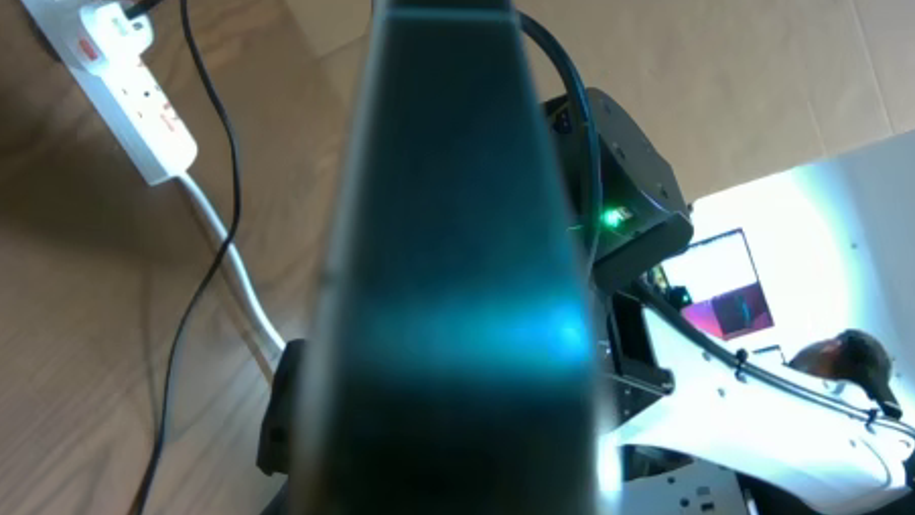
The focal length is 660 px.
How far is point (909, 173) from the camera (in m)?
3.195
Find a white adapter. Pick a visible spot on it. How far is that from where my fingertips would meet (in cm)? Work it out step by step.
Where the fingertips would meet: pixel (415, 408), depth ≈ 9.5 cm
White adapter: pixel (100, 41), depth ≈ 49.9 cm
Forward = object depth - fingertip depth = 49.9 - 9.5 = 40.4 cm
Right of the fingertips ≈ -24.4 cm
Down from the fingertips ≈ -13.5 cm
Total distance = √(forward² + right² + down²) = √(40.4² + (-24.4)² + (-13.5)²) = 49.1 cm
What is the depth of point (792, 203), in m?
3.375
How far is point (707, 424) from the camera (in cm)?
31.2
